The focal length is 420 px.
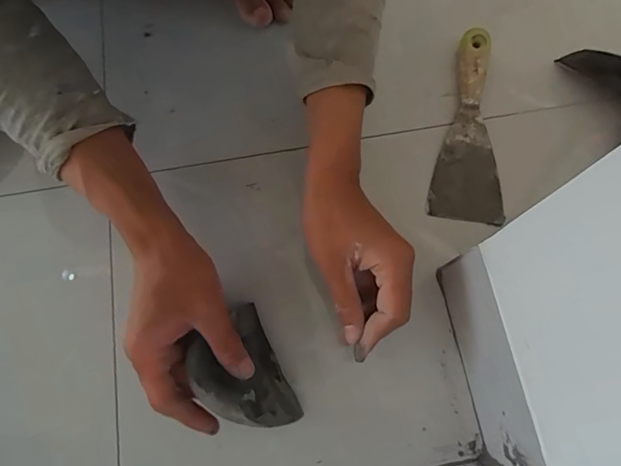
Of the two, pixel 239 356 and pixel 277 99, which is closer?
pixel 239 356

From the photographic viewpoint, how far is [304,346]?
0.376 meters

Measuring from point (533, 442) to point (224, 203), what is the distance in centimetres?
30.5

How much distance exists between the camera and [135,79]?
447 millimetres

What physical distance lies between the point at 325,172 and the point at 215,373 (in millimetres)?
172

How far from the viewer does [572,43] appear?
0.452 metres

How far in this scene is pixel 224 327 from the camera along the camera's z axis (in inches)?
12.21

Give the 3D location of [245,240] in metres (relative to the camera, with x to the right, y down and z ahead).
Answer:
(-0.061, 0.007, 0.398)

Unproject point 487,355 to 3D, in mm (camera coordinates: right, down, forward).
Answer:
(129, 89, 304)

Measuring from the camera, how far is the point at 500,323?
274 millimetres

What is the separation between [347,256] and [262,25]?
0.291m

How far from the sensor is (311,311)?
1.276 feet

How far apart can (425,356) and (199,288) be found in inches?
7.97

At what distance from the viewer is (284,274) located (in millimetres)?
396

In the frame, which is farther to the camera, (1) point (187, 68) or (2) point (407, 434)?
(1) point (187, 68)

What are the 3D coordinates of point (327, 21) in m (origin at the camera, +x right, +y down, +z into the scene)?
(0.013, -0.163, 0.322)

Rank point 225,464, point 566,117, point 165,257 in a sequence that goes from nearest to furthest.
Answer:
point 165,257 < point 225,464 < point 566,117

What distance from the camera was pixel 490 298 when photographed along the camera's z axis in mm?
282

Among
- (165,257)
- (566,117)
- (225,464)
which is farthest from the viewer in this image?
(566,117)

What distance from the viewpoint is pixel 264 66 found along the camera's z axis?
49.4 centimetres

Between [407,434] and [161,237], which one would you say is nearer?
[161,237]

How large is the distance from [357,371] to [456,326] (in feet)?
0.310

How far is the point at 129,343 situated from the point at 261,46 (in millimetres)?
362
